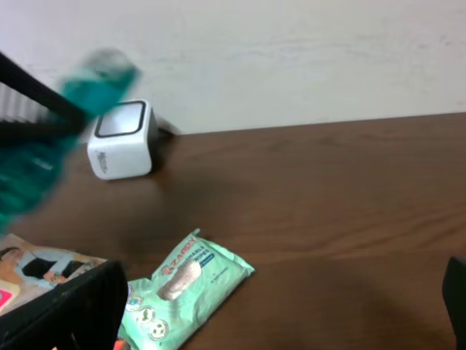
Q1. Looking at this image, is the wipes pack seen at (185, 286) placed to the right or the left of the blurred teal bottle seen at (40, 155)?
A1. right

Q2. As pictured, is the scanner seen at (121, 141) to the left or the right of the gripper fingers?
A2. left

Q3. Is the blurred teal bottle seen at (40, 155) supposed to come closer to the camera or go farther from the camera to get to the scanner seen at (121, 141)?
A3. farther

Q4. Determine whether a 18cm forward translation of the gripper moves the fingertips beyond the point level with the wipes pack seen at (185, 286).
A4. Yep

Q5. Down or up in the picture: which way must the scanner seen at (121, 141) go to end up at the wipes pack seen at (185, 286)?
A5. down

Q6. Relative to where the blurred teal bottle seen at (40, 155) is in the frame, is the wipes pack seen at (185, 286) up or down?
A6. down

